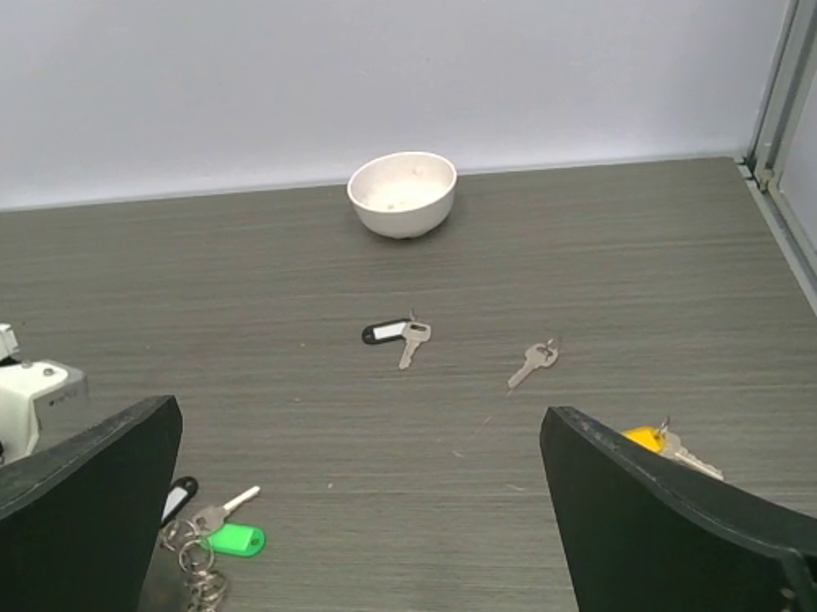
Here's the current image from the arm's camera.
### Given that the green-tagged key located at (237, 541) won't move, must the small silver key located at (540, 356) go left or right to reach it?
left

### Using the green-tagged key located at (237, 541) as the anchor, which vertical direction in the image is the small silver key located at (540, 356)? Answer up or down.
up

